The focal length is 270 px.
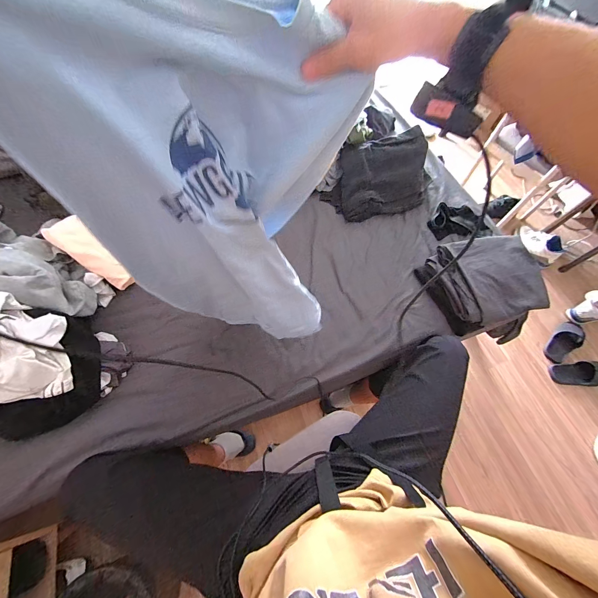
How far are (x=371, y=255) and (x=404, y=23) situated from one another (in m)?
0.72

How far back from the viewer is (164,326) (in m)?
0.79

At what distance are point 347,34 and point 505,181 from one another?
1958mm

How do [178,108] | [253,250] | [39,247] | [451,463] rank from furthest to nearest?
[451,463] → [39,247] → [253,250] → [178,108]

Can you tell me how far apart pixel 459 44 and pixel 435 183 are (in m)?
1.00

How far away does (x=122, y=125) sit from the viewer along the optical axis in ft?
0.81

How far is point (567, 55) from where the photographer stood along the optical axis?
0.676 ft

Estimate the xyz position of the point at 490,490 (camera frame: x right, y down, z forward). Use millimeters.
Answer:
(707, 709, 1008)

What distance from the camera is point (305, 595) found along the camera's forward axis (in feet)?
0.72

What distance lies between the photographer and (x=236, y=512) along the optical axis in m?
0.55

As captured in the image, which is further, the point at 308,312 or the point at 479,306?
the point at 479,306

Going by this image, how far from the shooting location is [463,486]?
3.316ft

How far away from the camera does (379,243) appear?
3.205ft

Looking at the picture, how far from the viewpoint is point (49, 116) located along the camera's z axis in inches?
8.76

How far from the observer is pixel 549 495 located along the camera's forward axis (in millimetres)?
1009

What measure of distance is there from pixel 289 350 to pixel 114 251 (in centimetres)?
53.0

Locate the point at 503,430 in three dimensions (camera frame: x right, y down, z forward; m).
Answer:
(0.832, 0.534, 1.111)

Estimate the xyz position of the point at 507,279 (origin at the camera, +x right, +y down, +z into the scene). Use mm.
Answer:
(631, -58, 826)

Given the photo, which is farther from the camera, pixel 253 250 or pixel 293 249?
pixel 293 249

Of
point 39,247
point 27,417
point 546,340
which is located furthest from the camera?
point 546,340

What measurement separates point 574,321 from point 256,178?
1665 millimetres

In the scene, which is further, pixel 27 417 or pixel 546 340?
pixel 546 340

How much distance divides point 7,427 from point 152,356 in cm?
32.7
